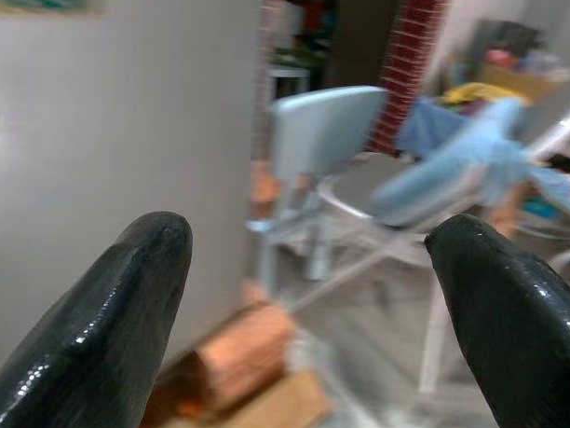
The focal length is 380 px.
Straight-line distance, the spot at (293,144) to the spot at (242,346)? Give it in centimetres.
44.0 cm.
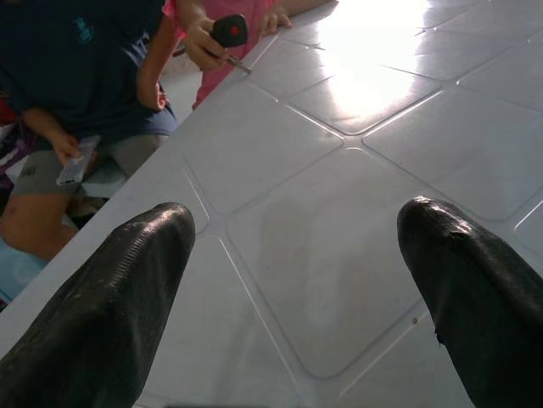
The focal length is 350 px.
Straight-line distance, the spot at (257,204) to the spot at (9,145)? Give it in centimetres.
109.9 cm.
